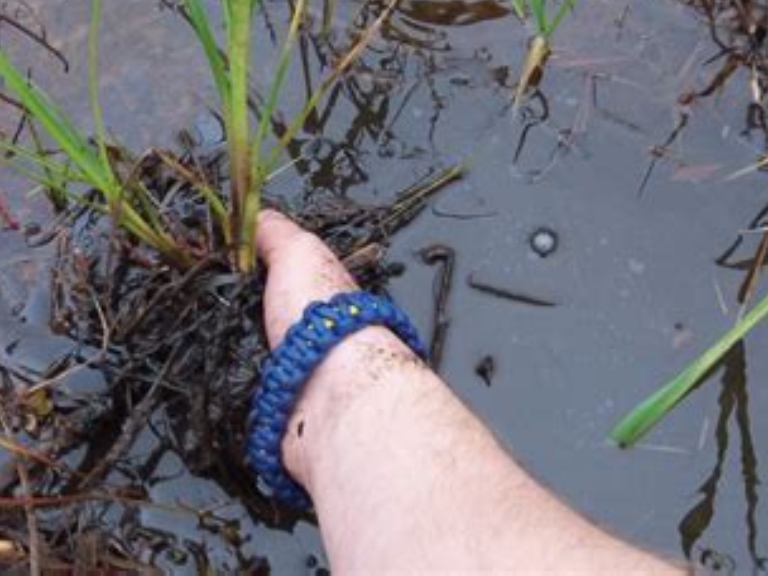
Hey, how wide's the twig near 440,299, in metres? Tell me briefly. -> The real width of the twig near 440,299 is roughly 0.008m.
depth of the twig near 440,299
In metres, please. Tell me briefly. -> The twig near 440,299 sits 0.859m from the camera.
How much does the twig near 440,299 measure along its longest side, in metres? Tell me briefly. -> The physical length of the twig near 440,299 comes to roughly 0.061m.
